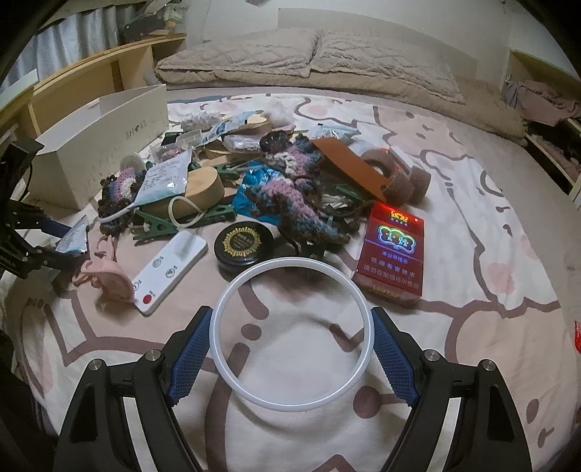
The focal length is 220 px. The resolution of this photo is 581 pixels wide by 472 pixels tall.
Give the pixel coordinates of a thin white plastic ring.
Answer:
(292, 334)

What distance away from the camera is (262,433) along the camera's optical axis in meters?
0.096

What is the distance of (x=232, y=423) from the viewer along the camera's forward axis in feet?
0.322

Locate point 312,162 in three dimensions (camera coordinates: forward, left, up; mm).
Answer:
(193, -19, 79)

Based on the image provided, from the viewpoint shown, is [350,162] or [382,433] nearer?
[382,433]

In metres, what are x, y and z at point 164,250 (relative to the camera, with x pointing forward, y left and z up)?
(0.179, 0.115, -0.001)

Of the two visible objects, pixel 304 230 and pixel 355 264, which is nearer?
pixel 304 230

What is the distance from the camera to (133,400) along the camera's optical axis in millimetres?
95

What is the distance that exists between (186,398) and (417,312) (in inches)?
6.83

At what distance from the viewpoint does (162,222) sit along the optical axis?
0.186 metres

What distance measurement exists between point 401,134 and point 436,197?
208 millimetres

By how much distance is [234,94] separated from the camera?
61.0 centimetres

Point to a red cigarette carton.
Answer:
[390,254]

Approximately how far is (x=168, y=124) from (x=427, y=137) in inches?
22.99

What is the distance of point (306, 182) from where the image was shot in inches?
7.47

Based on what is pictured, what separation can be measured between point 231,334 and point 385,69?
0.992m

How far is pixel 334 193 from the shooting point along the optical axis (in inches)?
8.06

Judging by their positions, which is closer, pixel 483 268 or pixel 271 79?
pixel 483 268

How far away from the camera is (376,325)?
102 millimetres
